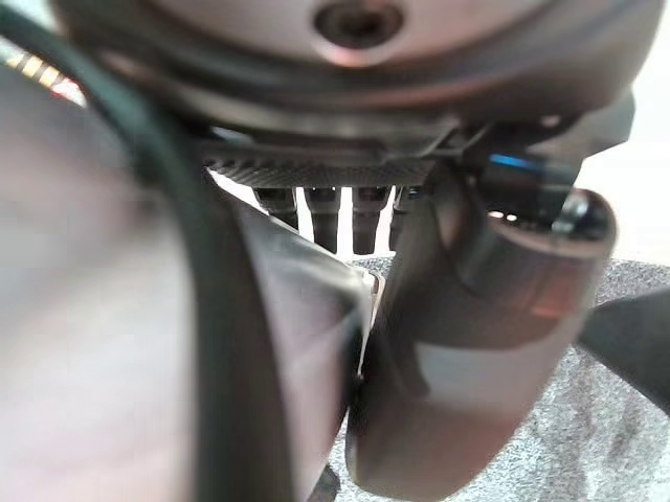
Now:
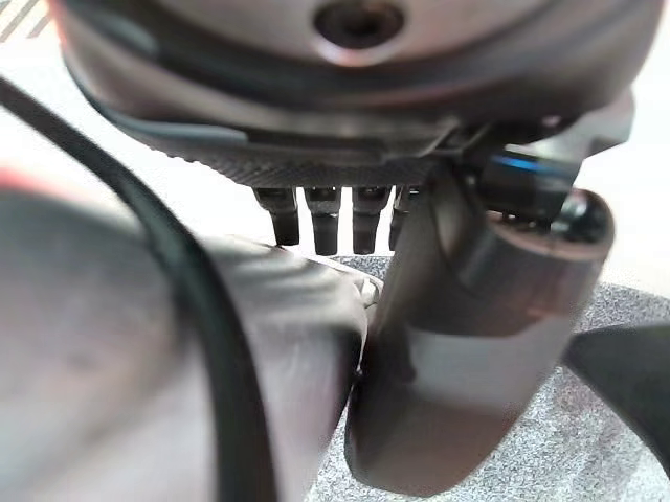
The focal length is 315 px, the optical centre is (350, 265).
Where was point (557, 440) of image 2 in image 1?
[580, 424]
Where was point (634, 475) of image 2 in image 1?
[664, 451]
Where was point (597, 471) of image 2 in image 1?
[625, 451]
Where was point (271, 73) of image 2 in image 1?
on the gripper
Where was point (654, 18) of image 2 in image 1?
on the gripper
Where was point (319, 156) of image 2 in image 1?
on the gripper
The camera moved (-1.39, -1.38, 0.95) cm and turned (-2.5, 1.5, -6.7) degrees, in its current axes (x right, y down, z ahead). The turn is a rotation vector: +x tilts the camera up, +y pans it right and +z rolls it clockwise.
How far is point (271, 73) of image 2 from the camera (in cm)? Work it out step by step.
In image 1: it moves with the camera, so can't triangulate
Depth: about 4.8 cm
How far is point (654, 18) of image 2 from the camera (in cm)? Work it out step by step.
In image 1: it moves with the camera, so can't triangulate
Depth: about 4.0 cm
